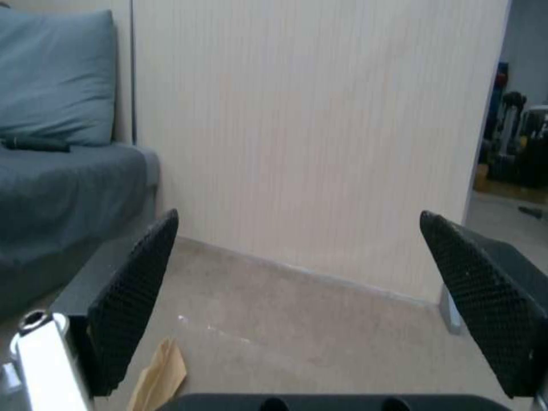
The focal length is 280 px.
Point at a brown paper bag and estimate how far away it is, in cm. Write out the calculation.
Location: (162, 377)
Endpoints: (143, 370), (175, 391)
Size in pixels = sqrt((175 - 143)^2 + (391 - 370)^2) = 38 px
Physical size ≈ 7.9 cm
Distance from the camera = focal length * physical size / size in pixels = 280 * 7.9 / 38 = 58.2 cm
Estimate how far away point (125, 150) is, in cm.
107.7
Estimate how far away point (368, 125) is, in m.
0.952
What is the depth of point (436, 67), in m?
0.860
